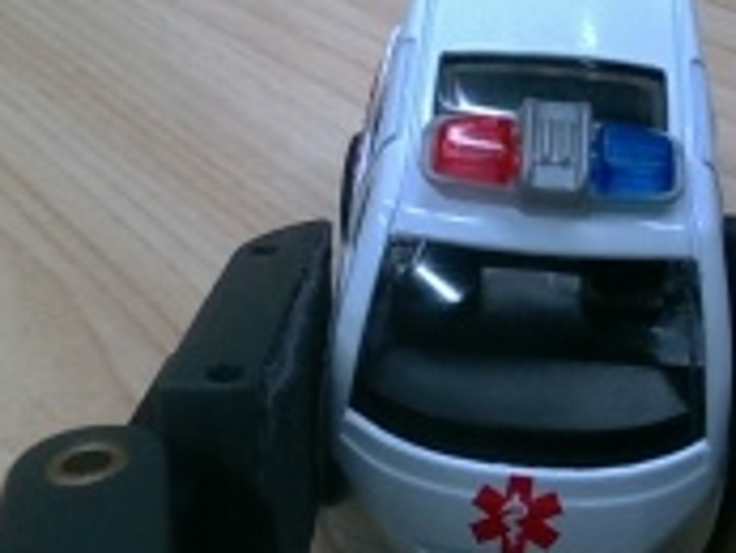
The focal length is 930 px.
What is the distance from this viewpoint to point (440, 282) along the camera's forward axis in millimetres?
81

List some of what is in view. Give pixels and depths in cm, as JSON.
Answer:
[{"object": "white toy ambulance", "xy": [529, 172], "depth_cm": 7.8}]

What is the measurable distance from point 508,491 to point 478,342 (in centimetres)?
1.3

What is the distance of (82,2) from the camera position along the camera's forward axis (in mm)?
149

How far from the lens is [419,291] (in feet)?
0.265

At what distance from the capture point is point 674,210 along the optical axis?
0.079 meters

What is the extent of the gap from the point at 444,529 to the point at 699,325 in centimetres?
2.8

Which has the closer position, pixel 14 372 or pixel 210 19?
pixel 14 372

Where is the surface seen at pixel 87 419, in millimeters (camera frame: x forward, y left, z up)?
(116, 34, -17)

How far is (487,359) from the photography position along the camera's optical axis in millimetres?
79

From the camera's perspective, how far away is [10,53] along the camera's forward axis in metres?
0.146

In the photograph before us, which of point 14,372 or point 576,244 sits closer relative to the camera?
point 576,244

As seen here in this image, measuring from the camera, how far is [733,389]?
3.35 inches

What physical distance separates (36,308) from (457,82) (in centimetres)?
6.8

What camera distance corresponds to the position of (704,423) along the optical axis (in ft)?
0.251

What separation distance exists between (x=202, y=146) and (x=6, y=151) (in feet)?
0.093

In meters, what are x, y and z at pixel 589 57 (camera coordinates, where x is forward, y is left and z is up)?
(0.084, -0.021, 0.020)

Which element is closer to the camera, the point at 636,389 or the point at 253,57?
the point at 636,389
